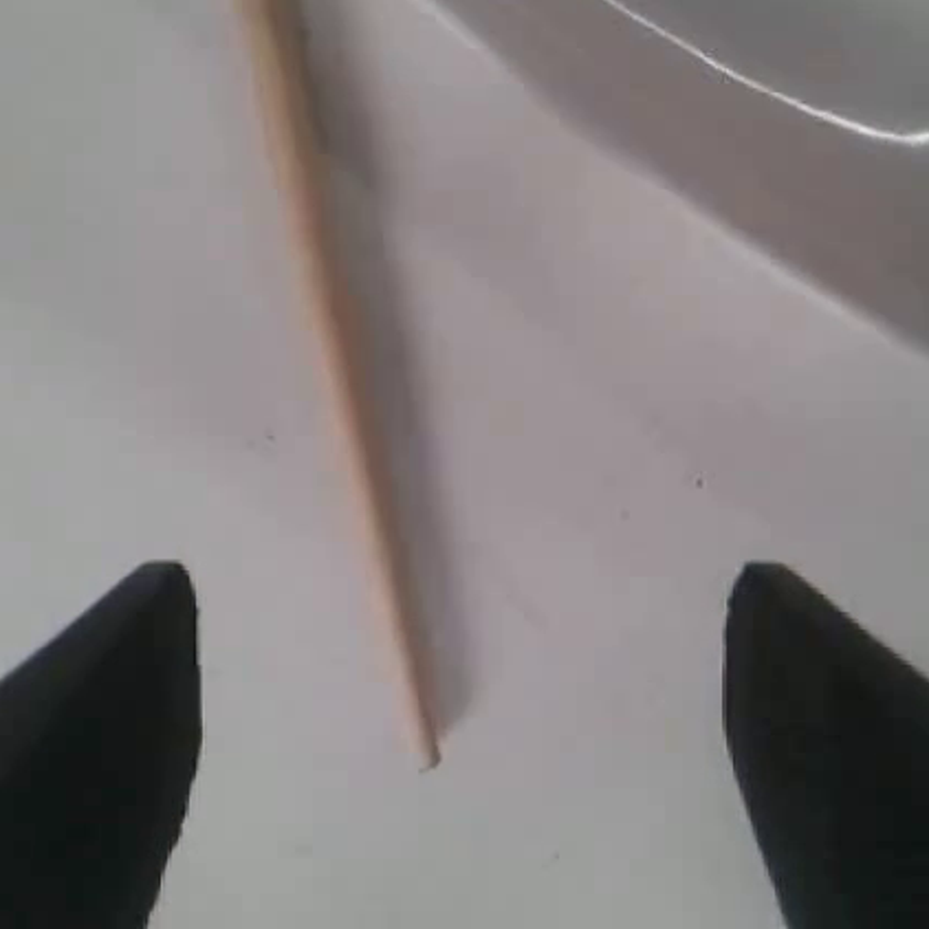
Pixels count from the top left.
Estimate the sideways and vertical offset of the chopstick seen at (x=324, y=333) from the gripper's line of sight. Measure in meters. Answer: left 0.02m; up 0.02m
how far till the fingertips are even with the chopstick seen at (x=324, y=333)
Measure in meters. Answer: 0.05m
